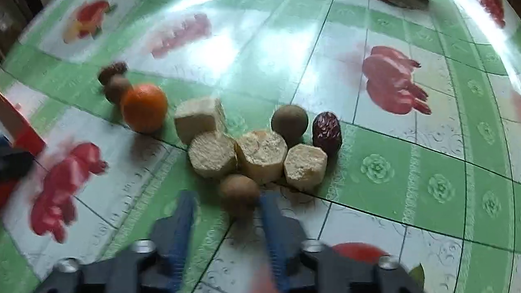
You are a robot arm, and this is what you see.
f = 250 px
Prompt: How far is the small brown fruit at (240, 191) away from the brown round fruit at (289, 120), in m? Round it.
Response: 0.05 metres.

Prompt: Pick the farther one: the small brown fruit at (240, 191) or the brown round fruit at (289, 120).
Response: The brown round fruit.

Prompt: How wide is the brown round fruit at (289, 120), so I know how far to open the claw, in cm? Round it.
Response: 2 centimetres.

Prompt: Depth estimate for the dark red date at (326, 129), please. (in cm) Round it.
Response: 14 centimetres.

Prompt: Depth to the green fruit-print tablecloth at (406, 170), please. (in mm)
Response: 131 millimetres.

